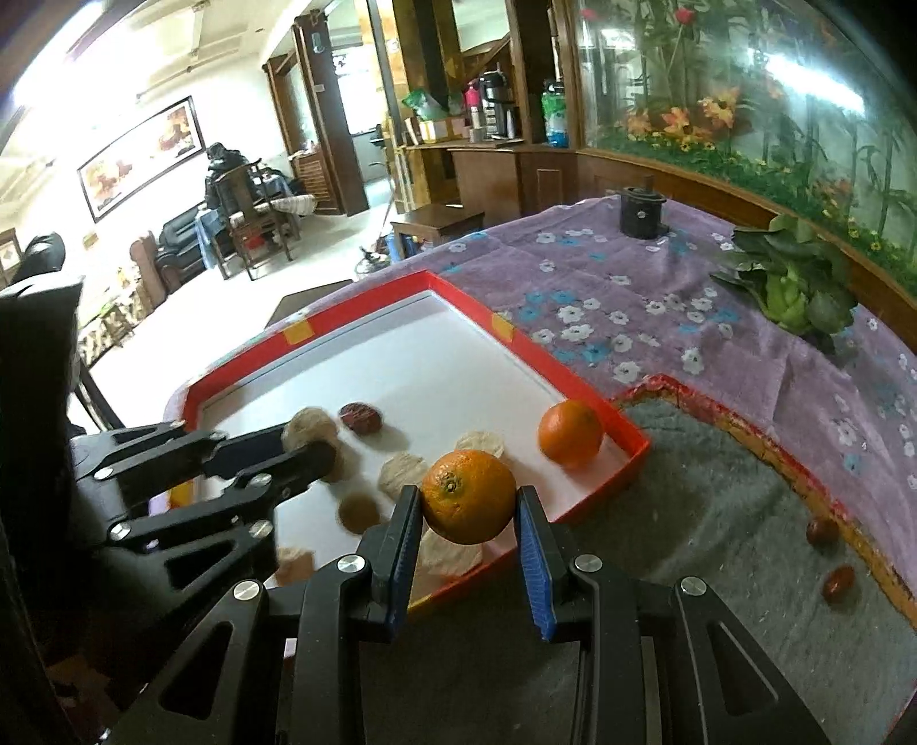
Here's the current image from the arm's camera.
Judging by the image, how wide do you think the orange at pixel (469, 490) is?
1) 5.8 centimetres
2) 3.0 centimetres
2)
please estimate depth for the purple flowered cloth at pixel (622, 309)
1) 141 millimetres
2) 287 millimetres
2)
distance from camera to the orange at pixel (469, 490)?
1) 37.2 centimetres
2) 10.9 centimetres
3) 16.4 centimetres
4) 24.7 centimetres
2)
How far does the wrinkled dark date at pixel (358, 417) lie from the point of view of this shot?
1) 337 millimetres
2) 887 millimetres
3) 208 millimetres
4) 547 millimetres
3)
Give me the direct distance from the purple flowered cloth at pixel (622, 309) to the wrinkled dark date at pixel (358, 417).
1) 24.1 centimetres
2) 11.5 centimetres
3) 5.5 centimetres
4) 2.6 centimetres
1)
